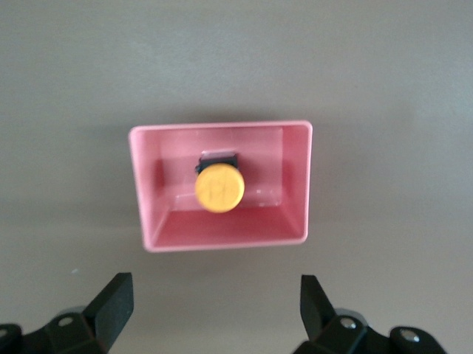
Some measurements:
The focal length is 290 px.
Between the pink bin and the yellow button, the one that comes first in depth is the yellow button.
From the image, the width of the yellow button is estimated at 1.5 in.
